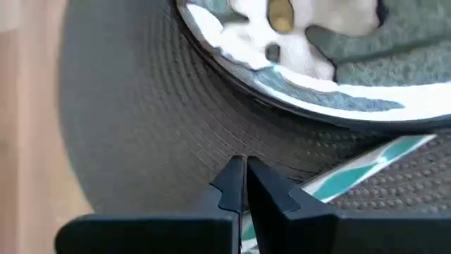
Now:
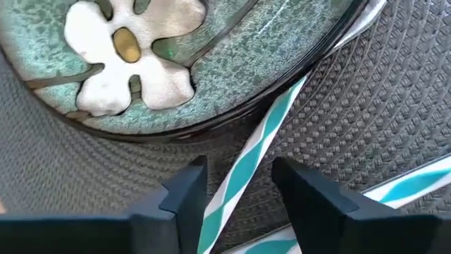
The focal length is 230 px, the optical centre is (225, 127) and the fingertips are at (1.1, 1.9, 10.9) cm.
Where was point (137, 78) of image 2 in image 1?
[277, 48]
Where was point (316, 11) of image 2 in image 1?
out of view
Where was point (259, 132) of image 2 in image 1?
[372, 156]
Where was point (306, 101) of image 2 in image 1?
[424, 152]
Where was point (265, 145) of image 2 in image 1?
[370, 172]
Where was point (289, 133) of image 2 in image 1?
[392, 172]
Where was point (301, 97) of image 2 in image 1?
[422, 146]
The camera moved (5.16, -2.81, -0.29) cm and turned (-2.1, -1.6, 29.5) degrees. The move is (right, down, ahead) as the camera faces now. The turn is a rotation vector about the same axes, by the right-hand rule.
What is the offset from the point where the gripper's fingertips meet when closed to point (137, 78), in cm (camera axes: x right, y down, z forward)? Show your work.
In image 1: (277, 48)
Lens distortion: small
Corrected for the turn = (277, 48) rotated by (2.1, 1.6, -29.5) degrees = (236, 21)
Parallax in x = 236 - 137 = 99 px
Pixels from centre = 236 - 225 = 11 px
Depth = (focal length × move right - pixels from centre × move ahead) / parallax = (230 × 5.16 - 11 × (-0.29)) / 99 = (1186.8 - (-3.19)) / 99 = 1189.99 / 99 = 12.0 cm
Right of the camera = (x - centre x) × depth / focal length = (137 - 225) × 12.0 / 230 = -4.6 cm
Down from the camera = (y - centre y) × depth / focal length = (78 - 127) × 12.0 / 230 = -2.6 cm
From the fingertips = (right, down, depth) - fingertips = (-4.6, -2.6, 12.0) - (1.1, 1.9, 10.9) = (-5.7, -4.5, 1.1) cm
Between the fingers? no
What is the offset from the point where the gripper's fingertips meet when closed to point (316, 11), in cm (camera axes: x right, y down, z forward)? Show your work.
In image 1: out of view, so can't triangulate
Depth ≈ 10.3 cm
Right of the camera = (x - centre x) × depth / focal length = (316 - 225) × 10.3 / 230 = 4.1 cm
Down from the camera = (y - centre y) × depth / focal length = (11 - 127) × 10.3 / 230 = -5.2 cm
From the fingertips = (right, down, depth) - fingertips = (4.1, -5.2, 10.3) - (1.1, 1.9, 10.9) = (3.0, -7.1, -0.6) cm
Between the fingers? no
